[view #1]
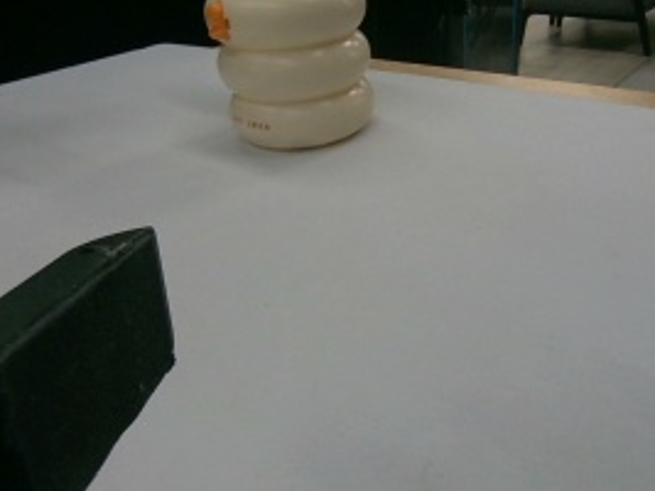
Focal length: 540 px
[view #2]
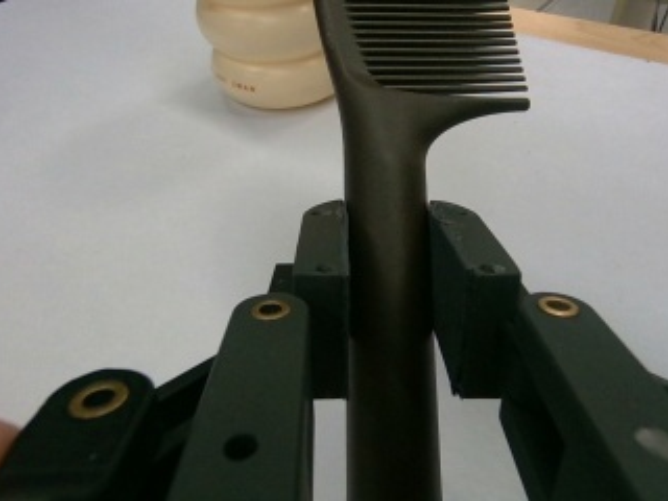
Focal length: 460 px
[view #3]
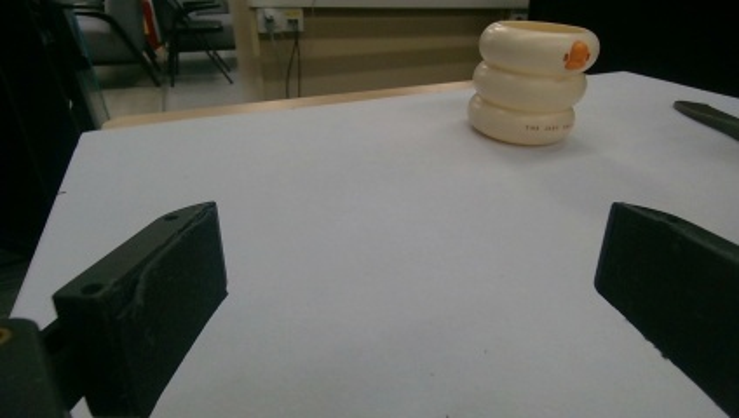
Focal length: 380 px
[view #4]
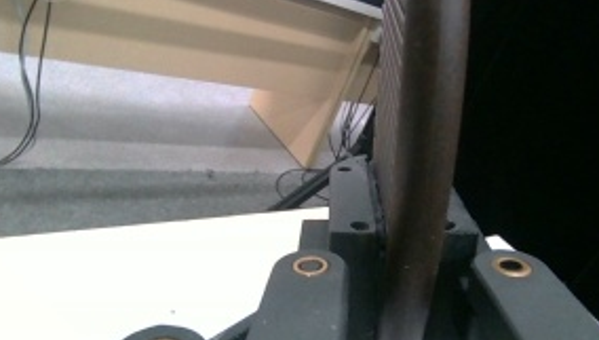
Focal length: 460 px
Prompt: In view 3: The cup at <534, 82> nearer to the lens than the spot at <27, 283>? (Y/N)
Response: N

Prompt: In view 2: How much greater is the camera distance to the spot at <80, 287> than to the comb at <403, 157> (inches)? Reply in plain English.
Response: Looks like 5.0 inches.

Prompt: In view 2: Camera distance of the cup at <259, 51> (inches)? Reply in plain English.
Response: Roughly 10.6 inches.

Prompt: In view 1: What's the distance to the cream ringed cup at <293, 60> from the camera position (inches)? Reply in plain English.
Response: About 13.1 inches.

